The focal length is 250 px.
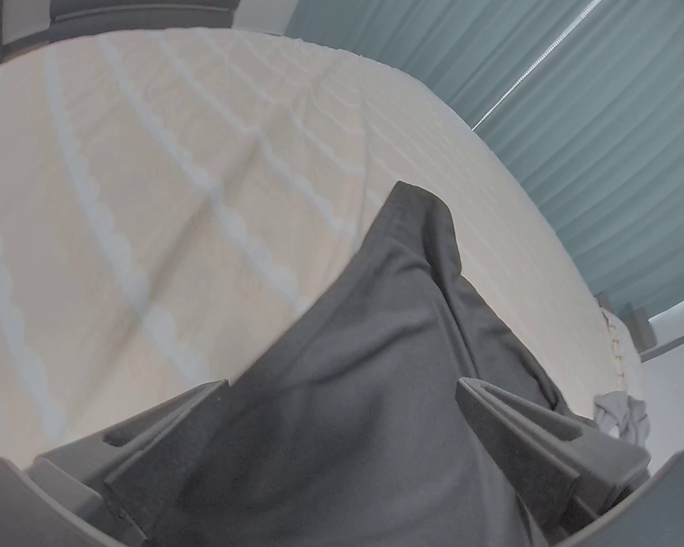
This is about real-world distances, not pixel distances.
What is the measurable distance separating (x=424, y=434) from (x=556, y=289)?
596 millimetres

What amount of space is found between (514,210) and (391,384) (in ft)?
2.208

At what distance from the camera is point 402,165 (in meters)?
0.326

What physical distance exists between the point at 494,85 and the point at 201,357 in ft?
5.312

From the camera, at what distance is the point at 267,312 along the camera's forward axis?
14.7cm

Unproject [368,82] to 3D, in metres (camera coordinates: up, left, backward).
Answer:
(0.443, -0.061, -0.479)

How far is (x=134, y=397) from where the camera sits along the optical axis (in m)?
0.091

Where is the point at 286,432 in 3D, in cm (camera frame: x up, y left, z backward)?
(-8.4, 2.9, -11.5)

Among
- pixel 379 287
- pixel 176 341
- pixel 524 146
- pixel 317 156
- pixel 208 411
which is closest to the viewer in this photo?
pixel 208 411

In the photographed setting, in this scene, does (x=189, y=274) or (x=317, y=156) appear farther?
(x=317, y=156)

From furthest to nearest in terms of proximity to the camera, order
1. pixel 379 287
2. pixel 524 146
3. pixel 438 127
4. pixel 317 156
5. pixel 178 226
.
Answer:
pixel 524 146 → pixel 438 127 → pixel 317 156 → pixel 379 287 → pixel 178 226

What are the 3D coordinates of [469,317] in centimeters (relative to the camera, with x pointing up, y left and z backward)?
(-4.6, -13.0, -23.3)

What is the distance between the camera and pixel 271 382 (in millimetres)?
122

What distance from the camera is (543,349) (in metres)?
0.317

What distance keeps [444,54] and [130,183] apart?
163.3cm

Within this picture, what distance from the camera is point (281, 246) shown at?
0.172 meters

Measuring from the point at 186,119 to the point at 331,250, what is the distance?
7.34 inches

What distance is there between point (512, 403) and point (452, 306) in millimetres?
169

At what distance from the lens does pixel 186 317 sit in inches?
4.80

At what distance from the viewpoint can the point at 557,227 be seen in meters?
1.136

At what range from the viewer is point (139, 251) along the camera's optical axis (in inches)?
4.68

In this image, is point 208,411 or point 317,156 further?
point 317,156
